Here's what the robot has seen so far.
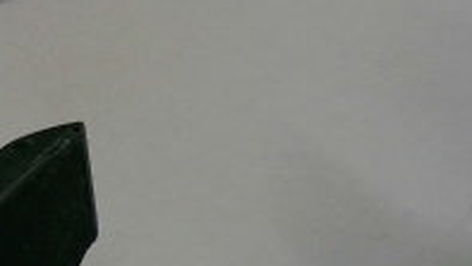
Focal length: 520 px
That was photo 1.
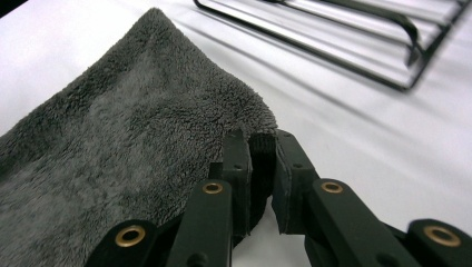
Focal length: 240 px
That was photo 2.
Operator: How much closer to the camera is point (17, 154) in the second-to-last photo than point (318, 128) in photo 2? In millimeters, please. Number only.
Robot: 59
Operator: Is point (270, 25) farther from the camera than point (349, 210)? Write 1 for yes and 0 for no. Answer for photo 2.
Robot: 1
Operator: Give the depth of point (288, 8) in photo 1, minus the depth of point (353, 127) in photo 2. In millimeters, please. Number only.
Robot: 75
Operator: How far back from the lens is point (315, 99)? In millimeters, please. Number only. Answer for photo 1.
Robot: 179
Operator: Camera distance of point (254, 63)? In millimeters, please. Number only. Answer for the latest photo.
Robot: 181
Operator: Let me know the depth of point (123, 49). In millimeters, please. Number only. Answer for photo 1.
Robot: 230
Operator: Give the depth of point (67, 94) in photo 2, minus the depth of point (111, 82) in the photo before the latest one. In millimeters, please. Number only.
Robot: -39
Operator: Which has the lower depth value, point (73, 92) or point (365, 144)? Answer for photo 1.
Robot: point (365, 144)
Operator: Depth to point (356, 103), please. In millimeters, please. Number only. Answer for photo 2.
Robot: 144
